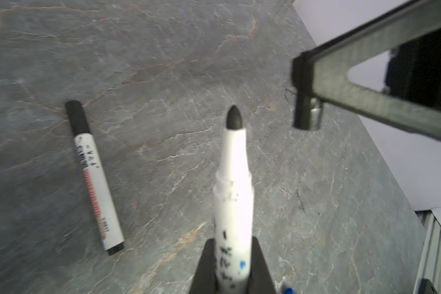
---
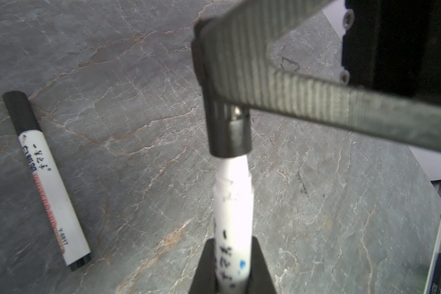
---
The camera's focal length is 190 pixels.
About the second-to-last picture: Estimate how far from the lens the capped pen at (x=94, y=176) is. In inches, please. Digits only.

6.4

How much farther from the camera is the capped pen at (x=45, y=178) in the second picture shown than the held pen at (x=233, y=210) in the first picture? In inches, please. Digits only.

3.1

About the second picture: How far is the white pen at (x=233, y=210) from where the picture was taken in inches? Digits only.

2.2

